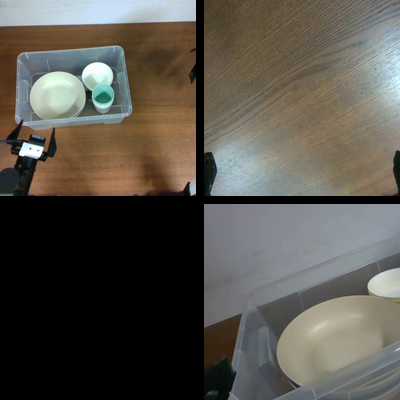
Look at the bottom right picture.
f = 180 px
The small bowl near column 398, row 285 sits thirty-six centimetres from the gripper's fingertips.
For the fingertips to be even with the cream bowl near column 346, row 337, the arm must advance eighteen centimetres.
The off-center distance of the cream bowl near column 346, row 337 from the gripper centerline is five centimetres right.
